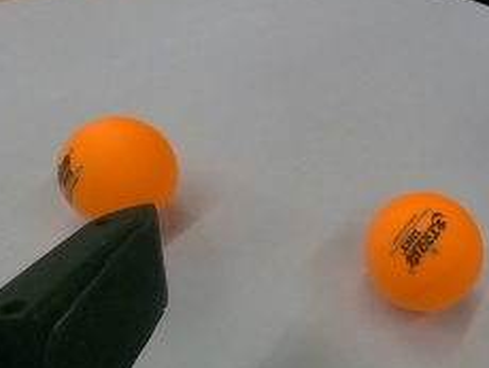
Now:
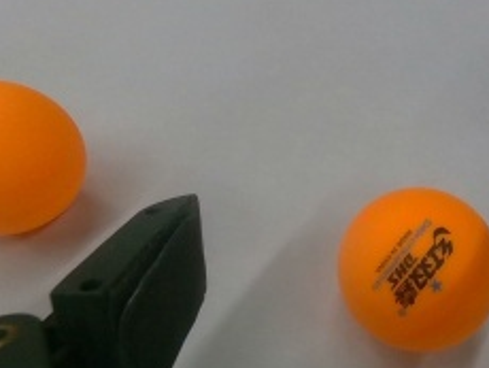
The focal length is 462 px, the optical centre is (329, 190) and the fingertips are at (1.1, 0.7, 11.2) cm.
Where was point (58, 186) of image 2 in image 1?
[159, 193]
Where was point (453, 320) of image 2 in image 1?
[448, 278]
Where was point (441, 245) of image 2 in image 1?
[437, 223]
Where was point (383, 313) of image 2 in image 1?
[398, 273]
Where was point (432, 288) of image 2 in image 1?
[432, 252]
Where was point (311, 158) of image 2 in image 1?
[342, 182]
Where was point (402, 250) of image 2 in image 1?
[411, 227]
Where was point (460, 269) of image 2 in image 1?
[451, 240]
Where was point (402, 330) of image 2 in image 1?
[412, 286]
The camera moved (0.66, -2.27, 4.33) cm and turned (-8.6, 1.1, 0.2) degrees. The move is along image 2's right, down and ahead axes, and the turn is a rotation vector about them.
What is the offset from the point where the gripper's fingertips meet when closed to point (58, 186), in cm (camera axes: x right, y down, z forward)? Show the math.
Same point in image 1: (159, 193)
Lens distortion: small
Corrected for the turn = (159, 193) rotated by (8.6, -1.1, -0.2) degrees = (147, 124)
Shift in x = 147 - 58 = 89 px
Pixels from centre = 147 - 329 = -182 px
Depth = (focal length · move right - pixels from centre · move ahead) / shift = (462 · 0.66 - (-182) · 4.33) / 89 = (304.92 - (-788.06)) / 89 = 1092.98 / 89 = 12.3 cm
Right of the camera = (x - centre x) · depth / focal length = (58 - 329) · 12.3 / 462 = -7.2 cm
Down from the camera = (y - centre y) · depth / focal length = (186 - 190) · 12.3 / 462 = -0.1 cm
Offset = (right, down, depth) - fingertips = (-7.2, -0.1, 12.3) - (1.1, 0.7, 11.2) = (-8.3, -0.8, 1.1) cm
Between the fingers? no
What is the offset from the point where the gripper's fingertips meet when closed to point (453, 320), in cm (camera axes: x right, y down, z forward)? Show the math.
Same point in image 1: (448, 278)
Lens distortion: small
Corrected for the turn = (448, 278) rotated by (8.6, -1.1, -0.2) degrees = (437, 207)
Shift in y = 207 - 320 = -113 px
Pixels from centre = 207 - 190 = 17 px
Depth = (focal length · move down - pixels from centre · move ahead) / shift = (462 · (-2.27) - 17 · 4.33) / (-113) = (-1048.74 - 73.61) / (-113) = -1122.35 / (-113) = 9.9 cm
Right of the camera = (x - centre x) · depth / focal length = (453 - 329) · 9.9 / 462 = 2.7 cm
Down from the camera = (y - centre y) · depth / focal length = (320 - 190) · 9.9 / 462 = 2.8 cm
Offset = (right, down, depth) - fingertips = (2.7, 2.8, 9.9) - (1.1, 0.7, 11.2) = (1.6, 2.1, -1.3) cm
Between the fingers? maybe
